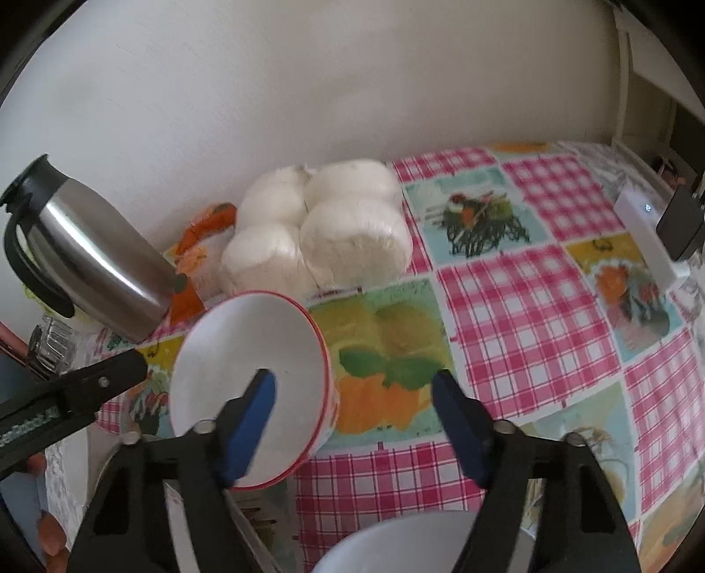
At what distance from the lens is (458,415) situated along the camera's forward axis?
8.1 centimetres

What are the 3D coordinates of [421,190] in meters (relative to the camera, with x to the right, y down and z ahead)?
(0.072, -0.118, 0.259)

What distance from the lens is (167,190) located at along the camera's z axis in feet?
1.016

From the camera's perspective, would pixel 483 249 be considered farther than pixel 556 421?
Yes

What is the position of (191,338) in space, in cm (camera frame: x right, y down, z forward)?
(-10.5, 2.3, 15.3)

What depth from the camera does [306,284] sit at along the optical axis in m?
0.193

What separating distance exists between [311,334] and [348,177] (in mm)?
118

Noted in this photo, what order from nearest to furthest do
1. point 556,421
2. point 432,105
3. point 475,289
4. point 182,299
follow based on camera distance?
point 556,421, point 475,289, point 182,299, point 432,105

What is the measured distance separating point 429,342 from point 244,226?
6.38 inches

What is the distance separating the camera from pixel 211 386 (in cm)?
15.4

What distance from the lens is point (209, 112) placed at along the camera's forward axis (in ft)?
0.778

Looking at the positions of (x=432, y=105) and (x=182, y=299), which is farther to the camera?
(x=432, y=105)

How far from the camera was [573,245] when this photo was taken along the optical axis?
17.5 centimetres

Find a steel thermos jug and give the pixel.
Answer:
[93, 260]

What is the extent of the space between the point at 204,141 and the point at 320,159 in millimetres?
161

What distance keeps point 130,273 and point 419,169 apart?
13.91 inches

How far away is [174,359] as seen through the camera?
0.759 ft

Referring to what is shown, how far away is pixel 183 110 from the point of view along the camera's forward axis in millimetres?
223
